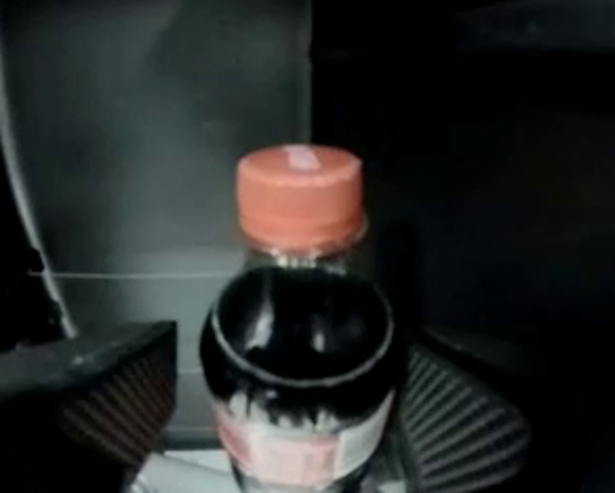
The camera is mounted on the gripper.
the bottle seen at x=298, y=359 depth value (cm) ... 7.0
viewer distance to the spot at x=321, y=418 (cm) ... 7.1
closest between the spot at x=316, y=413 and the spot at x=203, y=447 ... spot at x=316, y=413
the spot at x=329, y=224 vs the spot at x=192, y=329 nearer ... spot at x=329, y=224
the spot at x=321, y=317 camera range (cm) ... 7.2
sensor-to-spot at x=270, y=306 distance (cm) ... 7.1
